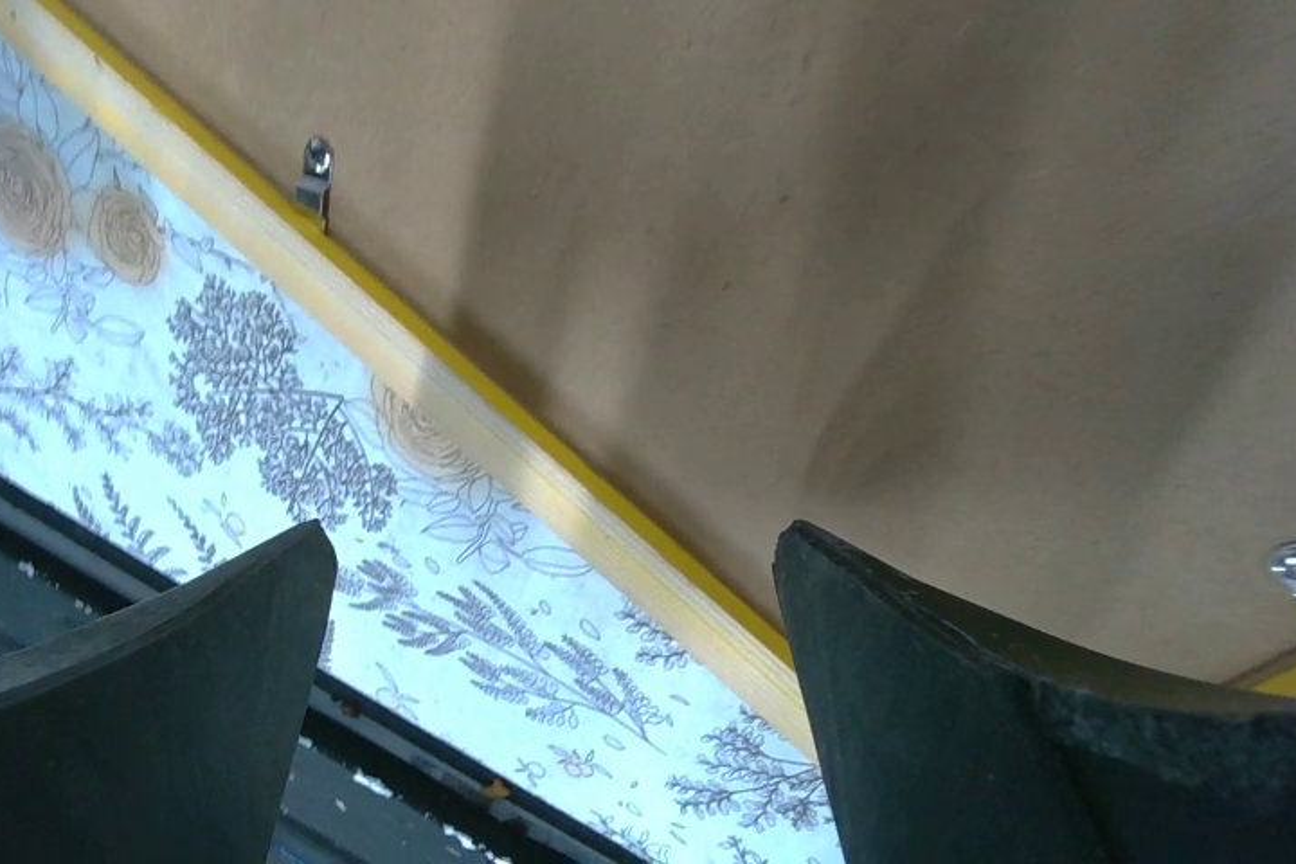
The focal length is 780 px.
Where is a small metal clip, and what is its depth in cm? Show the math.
Position in the image: (312, 189)
Edges: (311, 210), (316, 137)
Size in pixels = sqrt((316 - 311)^2 + (210 - 137)^2) = 73 px
True size ≈ 1.6 cm
Depth = focal length * true size / size in pixels = 780 * 1.6 / 73 = 17.1 cm
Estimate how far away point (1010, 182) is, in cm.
13.1
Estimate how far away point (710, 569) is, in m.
0.18
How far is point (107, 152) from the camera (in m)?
0.21
